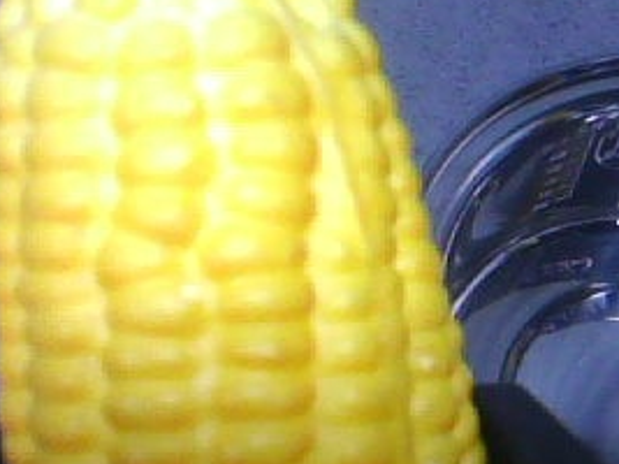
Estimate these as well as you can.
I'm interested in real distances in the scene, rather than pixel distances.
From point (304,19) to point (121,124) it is 18 mm.
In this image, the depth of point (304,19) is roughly 90 mm.
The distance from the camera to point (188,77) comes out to 85 mm.
